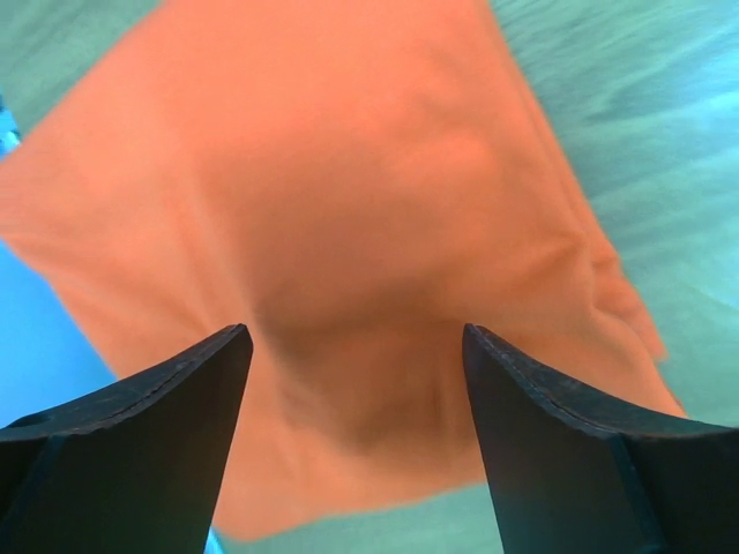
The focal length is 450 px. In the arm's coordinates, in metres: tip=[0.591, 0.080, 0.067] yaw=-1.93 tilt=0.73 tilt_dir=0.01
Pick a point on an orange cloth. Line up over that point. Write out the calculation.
Orange cloth: pixel (337, 176)
Spot straight below the gripper: (377, 312)
Offset right in the picture: about -0.014 m
Offset up in the picture: about 0.050 m
Picture right, in the arm's axes = (cos(yaw), sin(yaw)) = (cos(-1.93), sin(-1.93)) = (-0.352, -0.936)
Picture up, in the arm's axes = (-sin(yaw), cos(yaw)) = (0.936, -0.352)
Move = offset right * picture right + offset up * picture up = -0.014 * (-0.352, -0.936) + 0.050 * (0.936, -0.352) = (0.052, -0.004) m
New position = tip + move = (0.591, 0.080) + (0.052, -0.004) = (0.643, 0.076) m
Distance to move = sqrt(0.052^2 + (-0.004)^2) = 0.052 m
Lined up before moving (within 0.02 m)? 0.052 >= 0.02, so no
